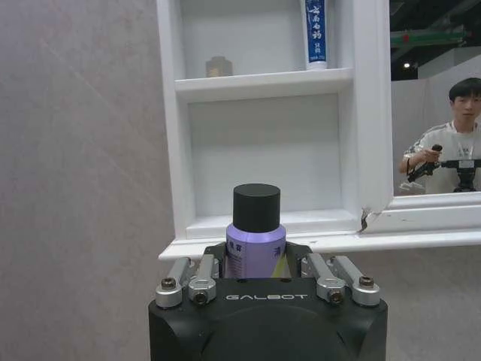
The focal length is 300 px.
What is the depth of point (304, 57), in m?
0.518
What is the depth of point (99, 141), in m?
0.556
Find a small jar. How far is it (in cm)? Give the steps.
Location: (219, 67)
Edges: (205, 66), (232, 66)
Apparent size = 232 - 205 = 27 px
Physical size ≈ 4.4 cm
Depth = focal length × physical size / apparent size = 300 × 4.4 / 27 = 48.9 cm
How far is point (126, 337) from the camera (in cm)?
58.7
